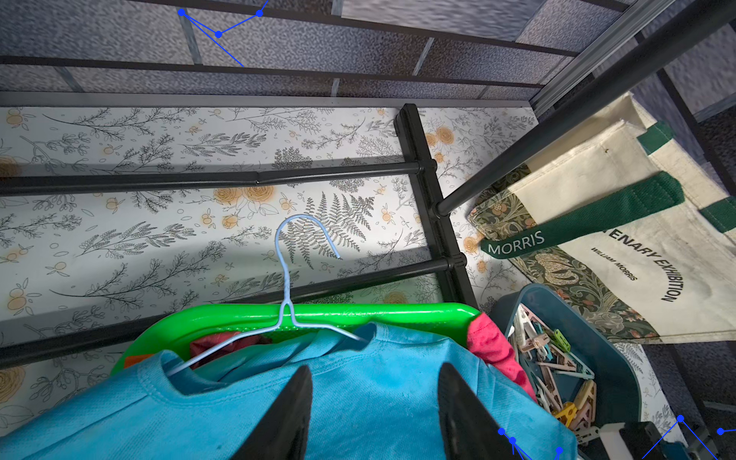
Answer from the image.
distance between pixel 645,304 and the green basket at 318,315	48.4 centimetres
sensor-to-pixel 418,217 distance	43.7 centimetres
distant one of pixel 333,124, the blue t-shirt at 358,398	pixel 333,124
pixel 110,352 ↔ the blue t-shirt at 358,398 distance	26.0 centimetres
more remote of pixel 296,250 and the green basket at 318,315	pixel 296,250
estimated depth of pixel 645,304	38.8 centimetres
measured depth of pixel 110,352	26.6 centimetres
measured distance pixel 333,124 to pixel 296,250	21.5 centimetres
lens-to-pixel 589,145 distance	30.9 centimetres
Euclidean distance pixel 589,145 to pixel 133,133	57.1 centimetres
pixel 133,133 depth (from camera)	33.6 centimetres
